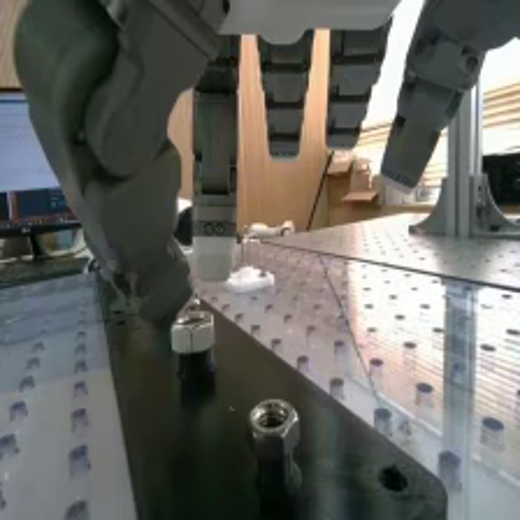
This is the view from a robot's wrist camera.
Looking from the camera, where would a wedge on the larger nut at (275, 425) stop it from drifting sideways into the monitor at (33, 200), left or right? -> left
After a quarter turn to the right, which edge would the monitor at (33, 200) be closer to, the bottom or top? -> top
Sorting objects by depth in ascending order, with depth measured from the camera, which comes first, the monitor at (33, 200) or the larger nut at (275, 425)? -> the larger nut
